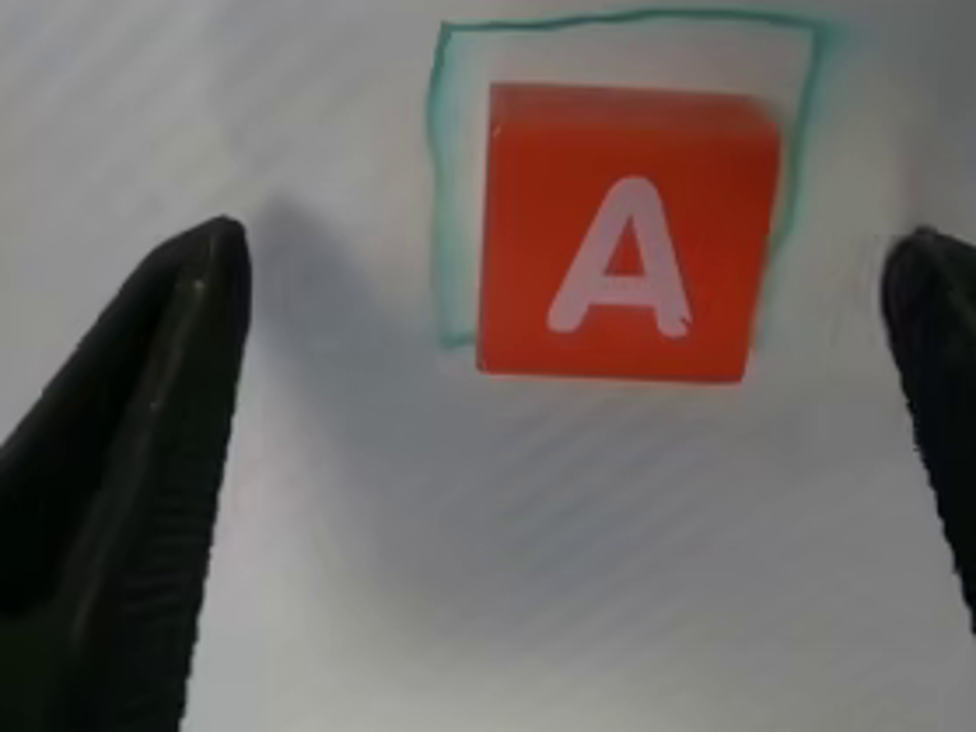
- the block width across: 30 millimetres
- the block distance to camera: 118 millimetres
